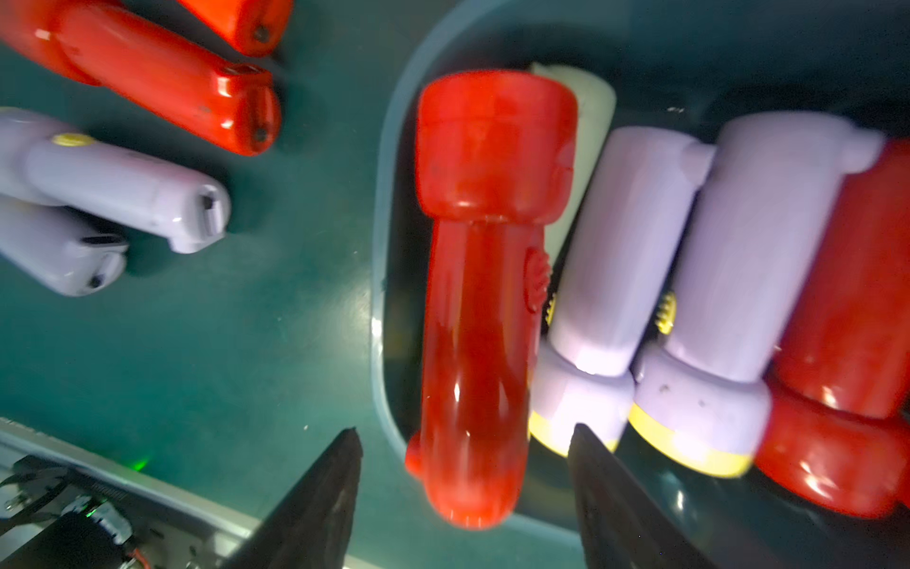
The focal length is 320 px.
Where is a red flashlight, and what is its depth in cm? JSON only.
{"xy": [473, 295], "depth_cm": 8.3}
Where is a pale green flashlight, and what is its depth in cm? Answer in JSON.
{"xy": [591, 128], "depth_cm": 11.2}
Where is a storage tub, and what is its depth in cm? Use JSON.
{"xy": [381, 275], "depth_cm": 10.5}
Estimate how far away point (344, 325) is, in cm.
18.9
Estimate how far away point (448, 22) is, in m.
0.086
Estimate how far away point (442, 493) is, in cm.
9.4
